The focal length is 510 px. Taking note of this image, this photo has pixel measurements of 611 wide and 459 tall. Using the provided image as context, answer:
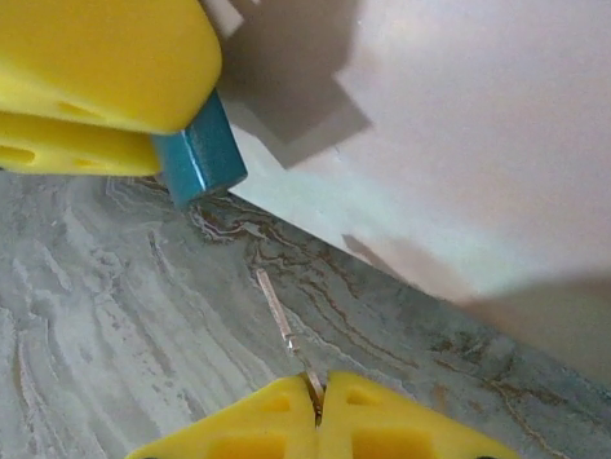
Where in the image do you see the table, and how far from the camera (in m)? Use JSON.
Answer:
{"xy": [40, 343], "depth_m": 0.166}

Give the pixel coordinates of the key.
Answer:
[282,321]

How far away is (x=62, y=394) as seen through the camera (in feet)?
0.503

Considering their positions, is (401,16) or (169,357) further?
(169,357)

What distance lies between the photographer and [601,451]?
0.111m

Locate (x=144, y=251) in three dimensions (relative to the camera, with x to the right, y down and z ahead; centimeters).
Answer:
(-5.6, 0.8, 17.7)

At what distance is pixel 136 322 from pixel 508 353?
11.0cm

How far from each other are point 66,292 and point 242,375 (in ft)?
0.247

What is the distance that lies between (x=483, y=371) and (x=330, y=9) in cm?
9.5

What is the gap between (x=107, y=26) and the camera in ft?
0.204

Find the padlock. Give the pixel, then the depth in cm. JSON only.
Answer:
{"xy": [203, 158], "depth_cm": 7.9}

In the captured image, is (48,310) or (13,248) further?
(13,248)

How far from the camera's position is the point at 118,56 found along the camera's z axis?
0.064 meters

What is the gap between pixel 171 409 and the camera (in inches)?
5.59

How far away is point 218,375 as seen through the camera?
14.4 cm

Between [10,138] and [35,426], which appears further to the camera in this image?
[35,426]

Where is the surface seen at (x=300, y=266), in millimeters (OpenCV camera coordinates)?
(-2, 11, 157)

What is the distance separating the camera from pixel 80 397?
0.496ft

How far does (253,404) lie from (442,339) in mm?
69

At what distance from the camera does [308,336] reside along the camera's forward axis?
144mm
